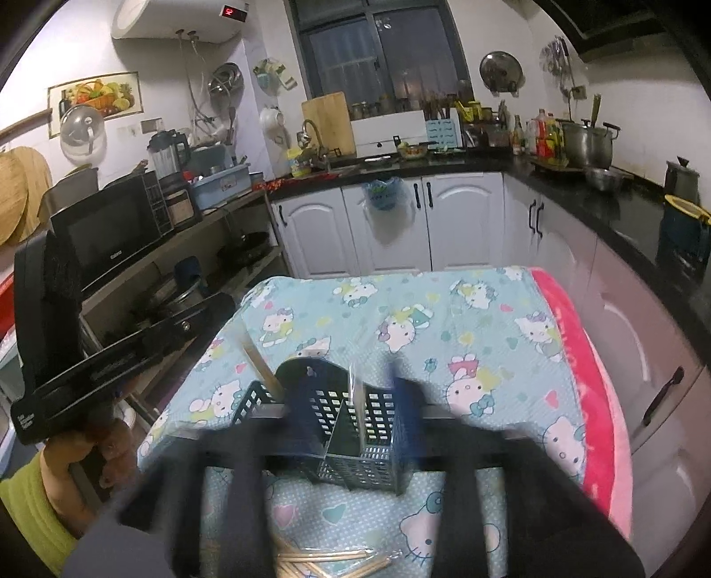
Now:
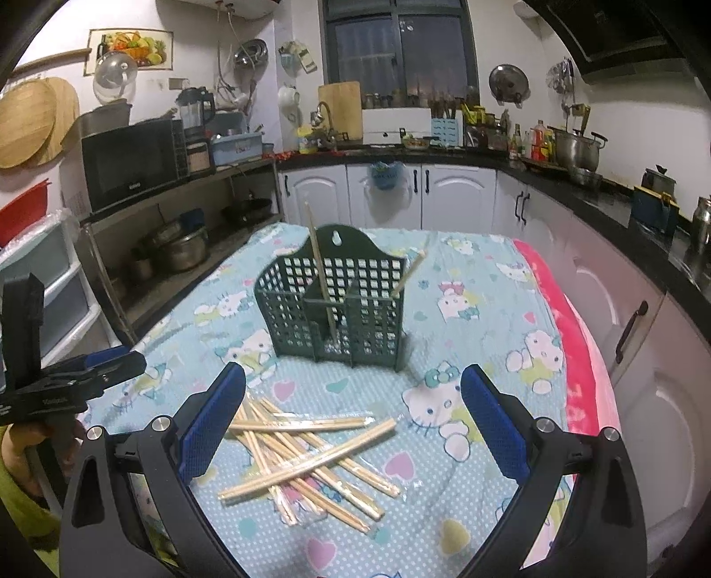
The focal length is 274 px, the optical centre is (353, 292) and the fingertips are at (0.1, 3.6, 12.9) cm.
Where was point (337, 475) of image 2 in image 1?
out of view
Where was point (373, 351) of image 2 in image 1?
[368, 482]
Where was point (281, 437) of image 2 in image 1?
[284, 566]
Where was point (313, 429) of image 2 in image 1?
[313, 560]
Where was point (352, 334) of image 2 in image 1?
[346, 468]
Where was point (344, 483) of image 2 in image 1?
out of view
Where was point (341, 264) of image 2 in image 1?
[323, 395]
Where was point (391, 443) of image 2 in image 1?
[387, 571]
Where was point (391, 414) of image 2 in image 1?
[388, 546]
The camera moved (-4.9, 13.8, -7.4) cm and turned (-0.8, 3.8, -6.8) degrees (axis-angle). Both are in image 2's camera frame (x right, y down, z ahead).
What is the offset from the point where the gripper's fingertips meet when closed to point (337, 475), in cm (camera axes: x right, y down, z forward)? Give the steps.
Same point in image 1: out of view, so can't triangulate
Estimated depth ≈ 21.2 cm
Right of the camera ≈ -1.5 cm
Down from the camera ≈ 17.1 cm
From the fingertips = (right, down, depth) - fingertips = (-1.5, 17.1, 21.2) - (0.1, 3.6, 12.9) = (-1.6, 13.5, 8.3) cm
Between the fingers? no
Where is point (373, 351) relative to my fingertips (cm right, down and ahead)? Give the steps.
Same point in image 1: (368, 482)
Lens distortion: too large to triangulate
Estimated depth ≈ 32.9 cm
Right of the camera ≈ 2.5 cm
Down from the camera ≈ 7.3 cm
From the fingertips = (right, down, depth) - fingertips = (2.5, 7.3, 32.9) - (0.1, 3.6, 12.9) = (2.4, 3.7, 20.0) cm
Between the fingers? no
